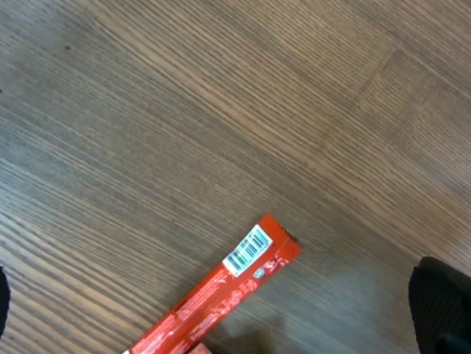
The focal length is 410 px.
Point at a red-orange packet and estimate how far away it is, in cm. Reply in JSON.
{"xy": [269, 248], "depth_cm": 25.8}
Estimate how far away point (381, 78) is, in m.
0.257
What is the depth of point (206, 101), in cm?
24.7
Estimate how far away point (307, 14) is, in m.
0.246
